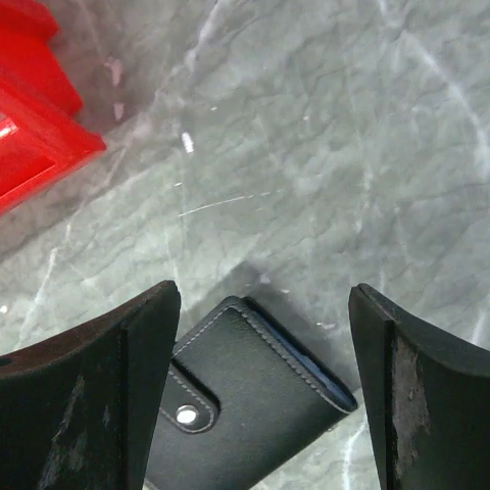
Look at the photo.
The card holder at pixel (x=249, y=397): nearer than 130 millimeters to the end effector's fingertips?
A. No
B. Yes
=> B
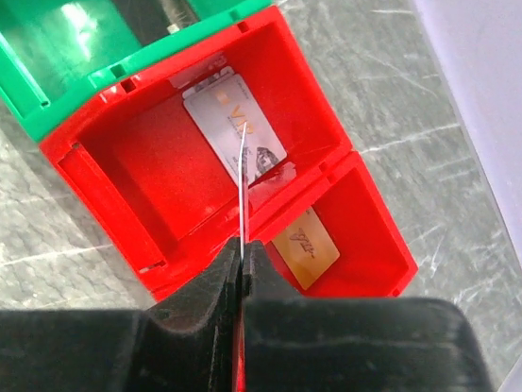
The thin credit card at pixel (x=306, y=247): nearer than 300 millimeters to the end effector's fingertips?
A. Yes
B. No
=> A
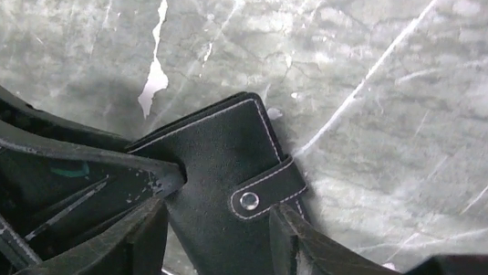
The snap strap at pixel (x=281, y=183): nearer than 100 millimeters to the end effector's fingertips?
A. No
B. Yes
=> B
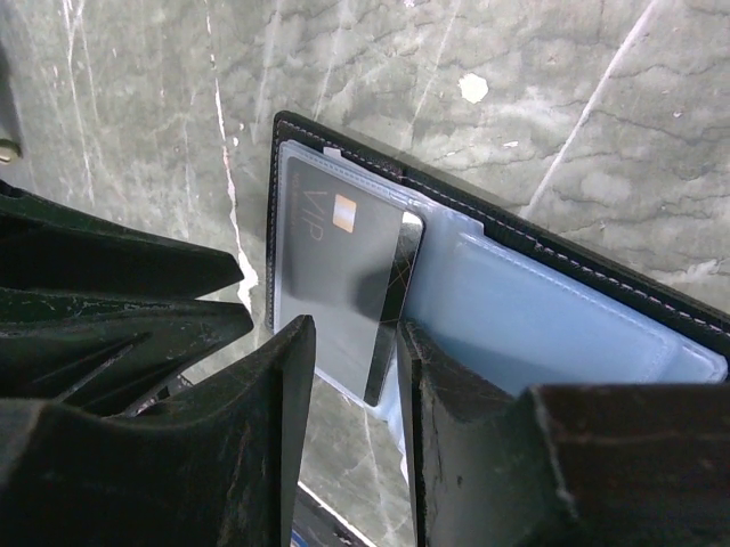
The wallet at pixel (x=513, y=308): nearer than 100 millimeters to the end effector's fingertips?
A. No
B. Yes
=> B
